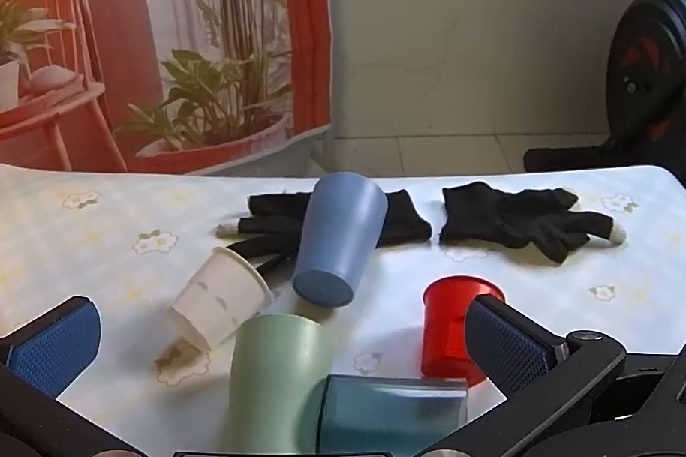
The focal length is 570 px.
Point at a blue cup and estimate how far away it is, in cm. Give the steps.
Location: (339, 238)
Opposite edges: (315, 305), (359, 174)
Apparent span = sqrt((359 - 315)^2 + (305 - 174)^2) = 138 px
Real span ≈ 12.1 cm
Depth = focal length * real span / apparent span = 570 * 12.1 / 138 = 50.0 cm
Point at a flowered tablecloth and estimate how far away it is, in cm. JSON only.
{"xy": [69, 238], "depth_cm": 56.8}
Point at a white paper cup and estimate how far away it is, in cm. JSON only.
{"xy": [221, 305], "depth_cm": 42.0}
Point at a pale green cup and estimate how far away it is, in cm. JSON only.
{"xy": [279, 380], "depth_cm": 34.3}
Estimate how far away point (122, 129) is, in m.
1.070
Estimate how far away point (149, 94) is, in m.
1.067
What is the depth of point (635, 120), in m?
1.145
